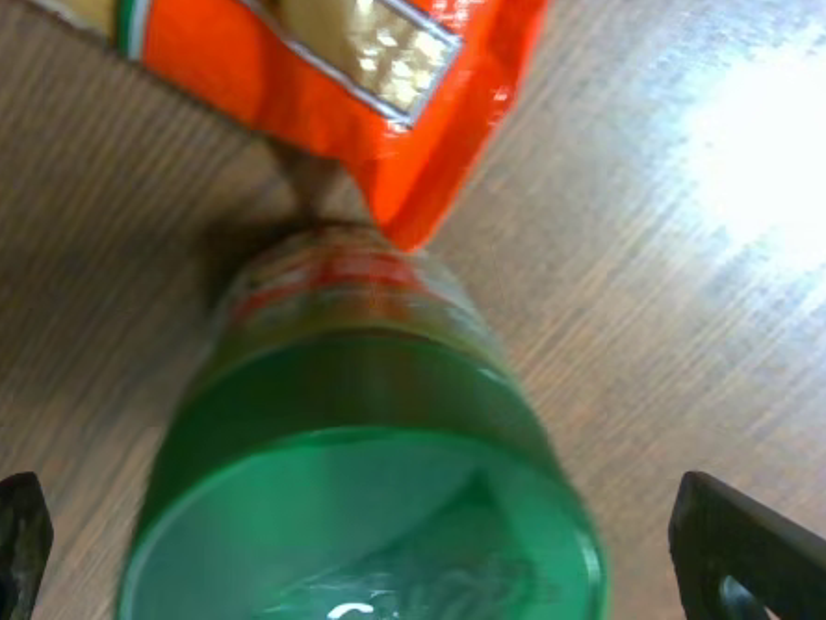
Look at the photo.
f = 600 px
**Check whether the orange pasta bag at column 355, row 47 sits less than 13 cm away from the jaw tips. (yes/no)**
yes

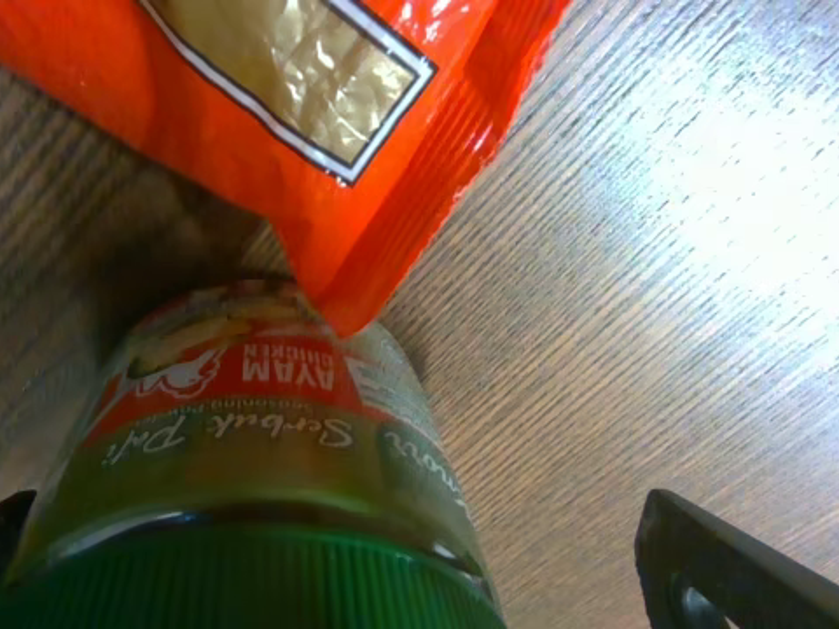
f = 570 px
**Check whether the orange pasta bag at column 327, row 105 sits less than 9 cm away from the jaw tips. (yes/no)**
yes

